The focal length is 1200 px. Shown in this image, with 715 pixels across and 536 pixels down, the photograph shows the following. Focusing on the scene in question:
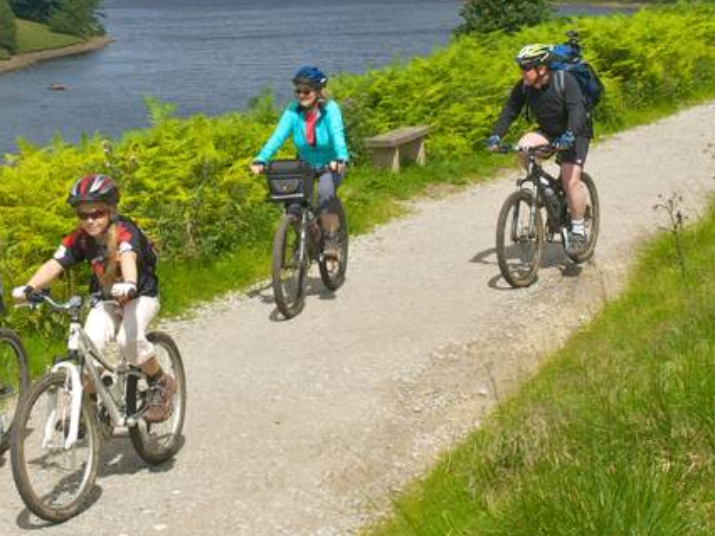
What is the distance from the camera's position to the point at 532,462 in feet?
18.9

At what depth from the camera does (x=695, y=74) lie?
2600cm

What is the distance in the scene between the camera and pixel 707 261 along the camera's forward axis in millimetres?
10163

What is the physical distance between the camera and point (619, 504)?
480 cm

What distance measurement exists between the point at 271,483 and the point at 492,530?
2817 millimetres

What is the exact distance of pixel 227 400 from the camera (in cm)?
899

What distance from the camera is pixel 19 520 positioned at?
7.01m

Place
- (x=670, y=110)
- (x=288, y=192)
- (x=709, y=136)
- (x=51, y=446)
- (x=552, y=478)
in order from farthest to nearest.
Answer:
(x=670, y=110), (x=709, y=136), (x=288, y=192), (x=51, y=446), (x=552, y=478)

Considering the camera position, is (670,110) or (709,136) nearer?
(709,136)

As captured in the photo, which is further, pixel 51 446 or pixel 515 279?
pixel 515 279

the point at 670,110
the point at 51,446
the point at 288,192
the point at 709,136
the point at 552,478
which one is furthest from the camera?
the point at 670,110

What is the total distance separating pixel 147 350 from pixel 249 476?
101cm

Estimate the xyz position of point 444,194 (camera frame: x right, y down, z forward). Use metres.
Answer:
(1.21, -1.06, 17.29)

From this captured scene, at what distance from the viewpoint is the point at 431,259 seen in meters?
13.2

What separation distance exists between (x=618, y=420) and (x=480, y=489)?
28.5 inches

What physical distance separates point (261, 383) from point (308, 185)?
2534 millimetres

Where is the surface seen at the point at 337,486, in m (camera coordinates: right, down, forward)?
(-0.14, 1.32, 7.39)

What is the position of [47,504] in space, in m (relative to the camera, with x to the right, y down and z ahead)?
(-1.83, 1.41, 6.99)

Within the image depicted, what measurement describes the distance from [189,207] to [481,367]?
4.73 meters

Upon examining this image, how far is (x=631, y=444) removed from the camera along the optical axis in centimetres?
567

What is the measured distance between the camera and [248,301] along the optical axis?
11.8 meters

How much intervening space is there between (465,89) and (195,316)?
31.7 ft
